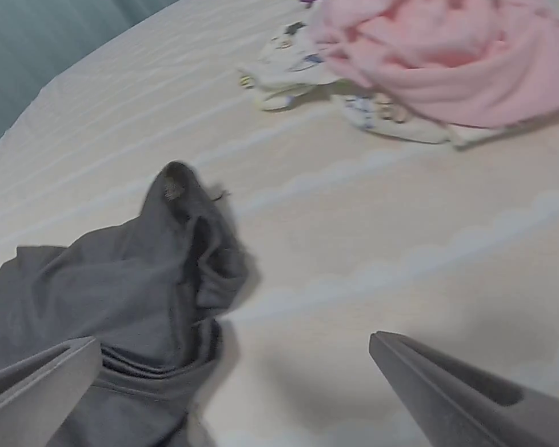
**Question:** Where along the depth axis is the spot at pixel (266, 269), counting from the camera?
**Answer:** About 18.8 centimetres.

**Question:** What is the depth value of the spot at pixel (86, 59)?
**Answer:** Its depth is about 94.8 centimetres.

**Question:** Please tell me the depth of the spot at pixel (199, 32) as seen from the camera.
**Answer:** It's 52.1 centimetres away.

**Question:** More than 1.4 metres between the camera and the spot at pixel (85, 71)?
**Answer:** no

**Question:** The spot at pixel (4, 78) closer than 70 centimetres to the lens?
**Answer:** no

